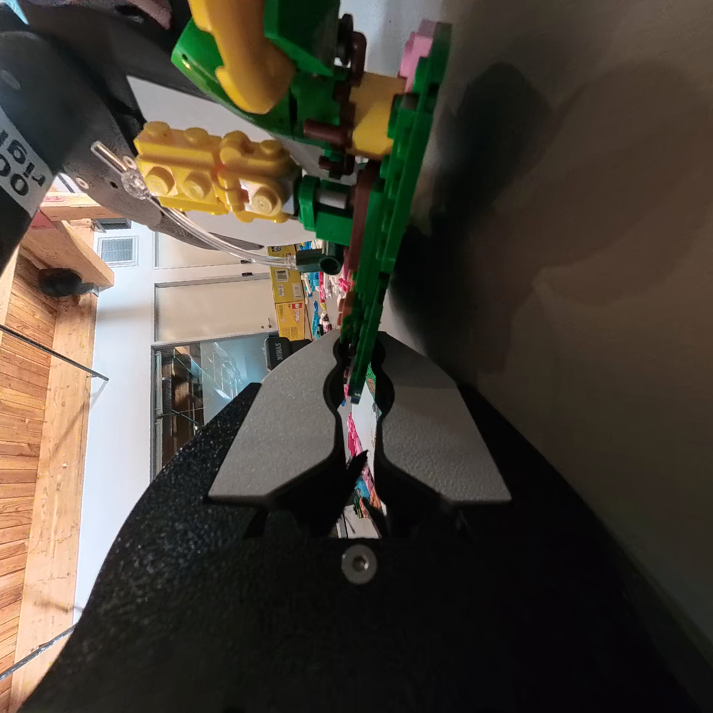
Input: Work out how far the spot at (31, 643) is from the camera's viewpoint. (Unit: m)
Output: 2.701
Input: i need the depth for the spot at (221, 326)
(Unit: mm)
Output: 4261
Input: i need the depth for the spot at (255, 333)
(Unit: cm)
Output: 420.3
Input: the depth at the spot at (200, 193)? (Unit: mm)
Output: 74
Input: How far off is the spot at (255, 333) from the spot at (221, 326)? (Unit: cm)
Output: 52.4
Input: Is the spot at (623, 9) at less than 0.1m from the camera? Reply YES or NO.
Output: YES
